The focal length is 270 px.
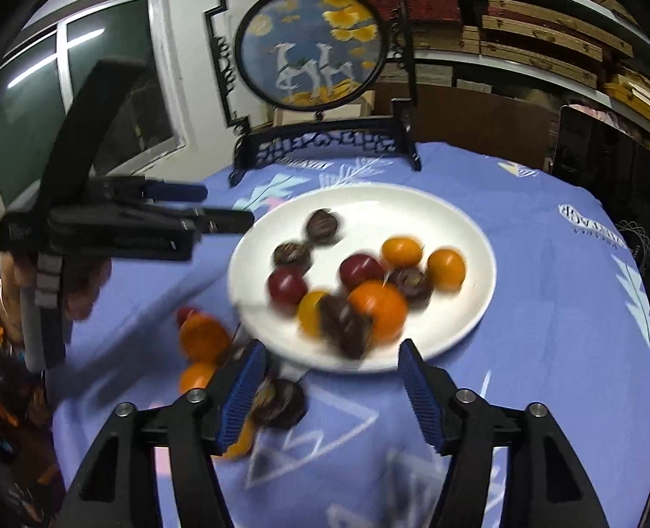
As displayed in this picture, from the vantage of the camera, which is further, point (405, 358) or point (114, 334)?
point (114, 334)

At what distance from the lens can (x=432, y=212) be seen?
0.295 m

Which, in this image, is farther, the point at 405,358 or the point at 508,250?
the point at 508,250

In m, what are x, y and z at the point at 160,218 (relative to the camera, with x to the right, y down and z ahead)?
(-0.079, -0.023, 0.109)

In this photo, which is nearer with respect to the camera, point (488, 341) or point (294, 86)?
point (488, 341)

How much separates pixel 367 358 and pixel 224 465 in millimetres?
131

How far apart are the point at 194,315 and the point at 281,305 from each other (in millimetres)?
74

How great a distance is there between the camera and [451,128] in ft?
3.142

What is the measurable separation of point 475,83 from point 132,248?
1.282 metres

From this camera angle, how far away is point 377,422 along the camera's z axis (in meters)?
0.153

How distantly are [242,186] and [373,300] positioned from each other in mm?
422

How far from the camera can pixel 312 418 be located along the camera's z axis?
0.162 m

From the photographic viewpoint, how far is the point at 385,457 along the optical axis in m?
0.133

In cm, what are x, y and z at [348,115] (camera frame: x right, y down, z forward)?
(11.1, -74.7, 118.2)

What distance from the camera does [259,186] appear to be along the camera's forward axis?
18.95 inches

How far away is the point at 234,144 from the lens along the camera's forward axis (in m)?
1.394

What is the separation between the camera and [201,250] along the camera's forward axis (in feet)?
1.123
